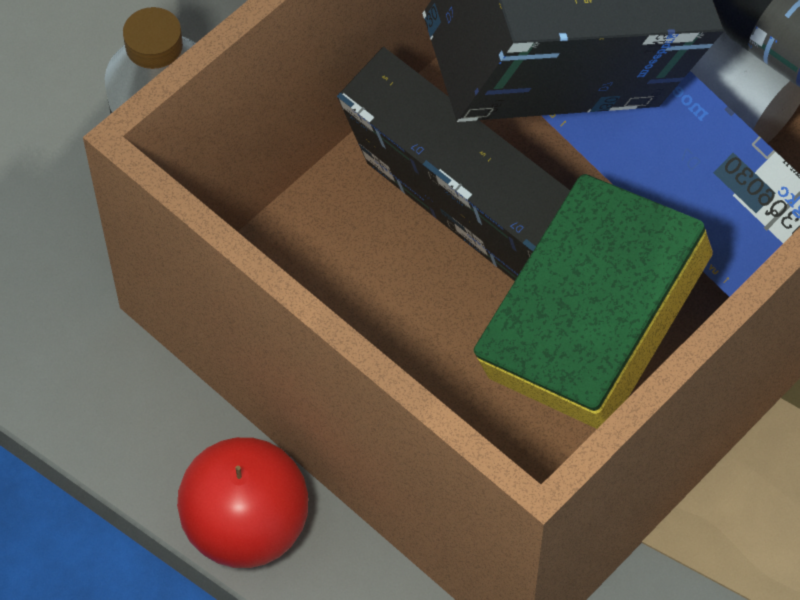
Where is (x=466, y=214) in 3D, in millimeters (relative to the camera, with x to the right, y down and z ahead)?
(35, -45, 1244)

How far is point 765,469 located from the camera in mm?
1236

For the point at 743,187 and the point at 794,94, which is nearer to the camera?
the point at 743,187

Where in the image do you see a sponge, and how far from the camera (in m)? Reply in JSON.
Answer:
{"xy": [594, 300], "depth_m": 1.140}

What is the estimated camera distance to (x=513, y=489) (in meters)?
1.047

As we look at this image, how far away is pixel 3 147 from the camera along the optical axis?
1.340 meters

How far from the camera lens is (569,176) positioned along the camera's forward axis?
1326 mm

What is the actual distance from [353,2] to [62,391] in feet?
0.856

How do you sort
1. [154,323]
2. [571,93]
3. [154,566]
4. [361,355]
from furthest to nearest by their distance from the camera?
1. [154,566]
2. [154,323]
3. [571,93]
4. [361,355]

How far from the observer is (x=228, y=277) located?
1.122 metres

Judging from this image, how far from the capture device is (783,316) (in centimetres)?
114.1

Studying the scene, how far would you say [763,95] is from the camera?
4.191 feet

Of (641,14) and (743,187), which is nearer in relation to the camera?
(641,14)

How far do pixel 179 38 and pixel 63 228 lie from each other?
15.9cm

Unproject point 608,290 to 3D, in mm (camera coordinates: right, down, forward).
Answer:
(102, -5, 1140)

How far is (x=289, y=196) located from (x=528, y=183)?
0.169 m

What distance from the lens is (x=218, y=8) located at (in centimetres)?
138.8

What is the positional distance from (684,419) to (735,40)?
25.4 centimetres
